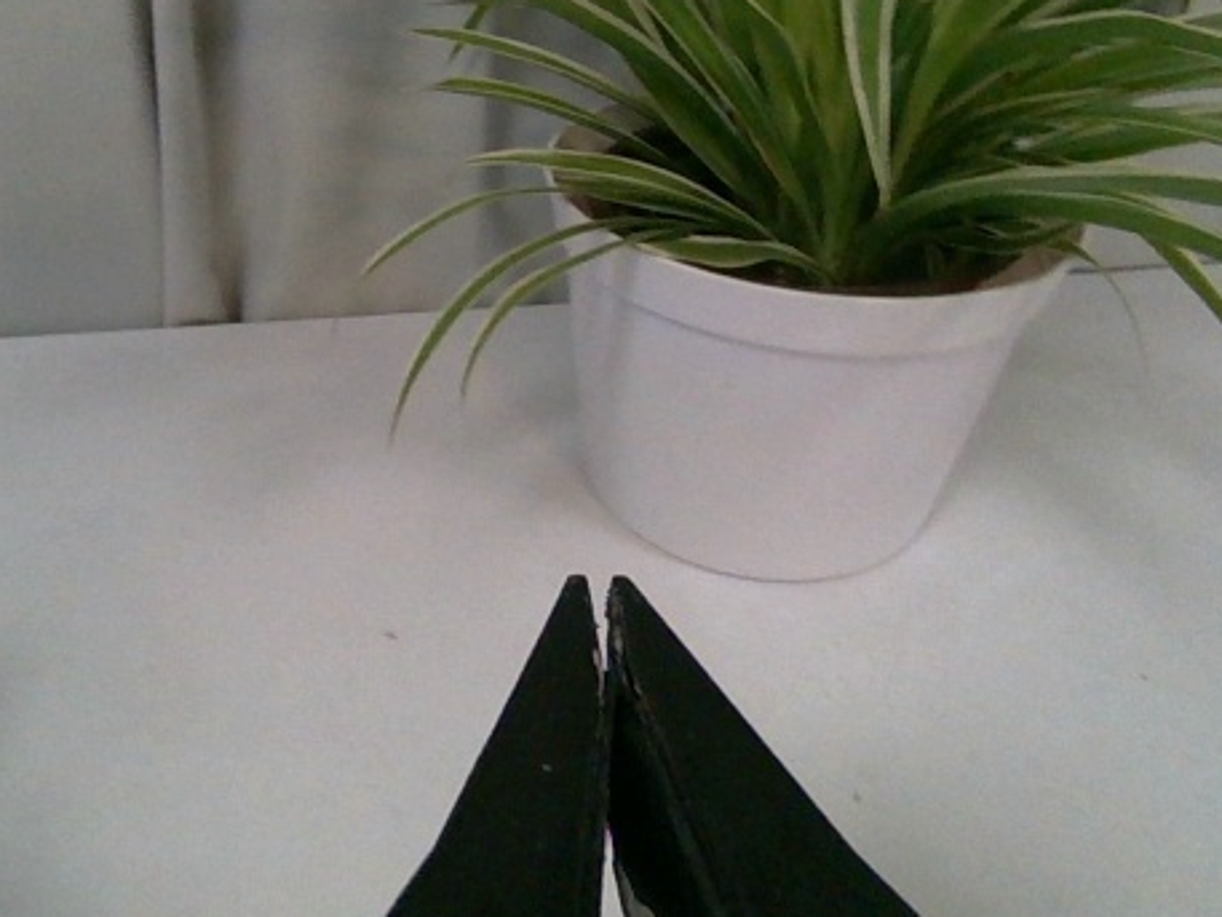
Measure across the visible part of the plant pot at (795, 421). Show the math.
Actual span ≈ 13.8 cm
Opposite edges: (580, 414), (976, 417)
Span in pixels = √((976 - 580)² + (417 - 414)²) = 396 px
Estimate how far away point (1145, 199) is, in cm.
25.8
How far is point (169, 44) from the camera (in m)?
0.431
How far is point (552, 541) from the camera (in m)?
0.410
